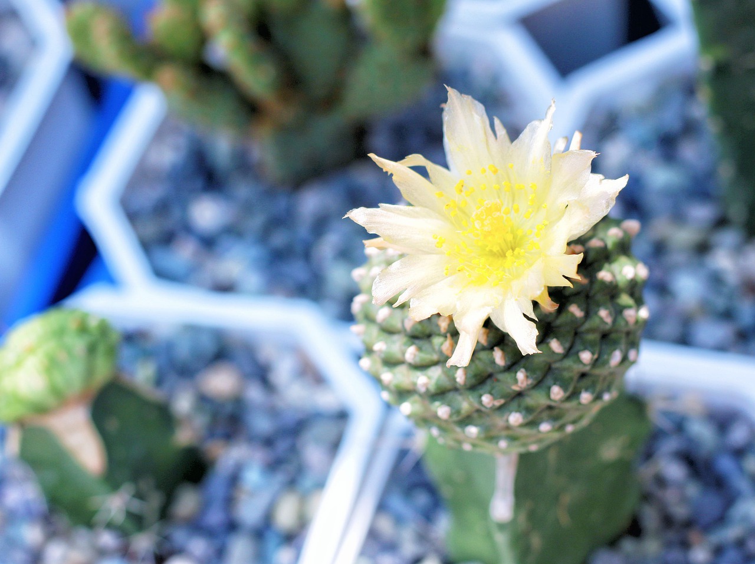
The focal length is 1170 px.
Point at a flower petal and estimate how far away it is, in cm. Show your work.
Location: (402, 226)
Opposite edges: (345, 214), (445, 232)
Size in the image = √((445 − 345)² + (232 − 214)²) = 102 px
True size ≈ 1.3 cm
Depth = focal length × true size / size in the image = 1170 × 1.3 / 102 = 14.9 cm
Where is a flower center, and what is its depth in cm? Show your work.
Location: (492, 227)
Opposite edges: (474, 283), (512, 167)
Size in the image = √((512 − 474)² + (283 − 167)²) = 122 px
True size ≈ 1.6 cm
Depth = focal length × true size / size in the image = 1170 × 1.6 / 122 = 15.3 cm
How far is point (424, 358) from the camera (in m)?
0.156
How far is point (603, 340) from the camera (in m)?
0.156
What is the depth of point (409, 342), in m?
0.157
